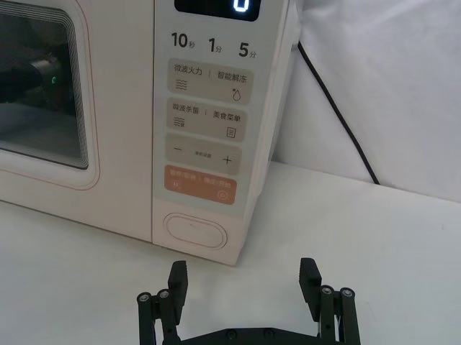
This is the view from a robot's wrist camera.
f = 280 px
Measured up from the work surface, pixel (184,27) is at 20 centimeters.
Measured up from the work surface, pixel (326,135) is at 7 centimeters.
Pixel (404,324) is 0 centimeters above the work surface.
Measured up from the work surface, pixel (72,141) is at 10 centimeters.
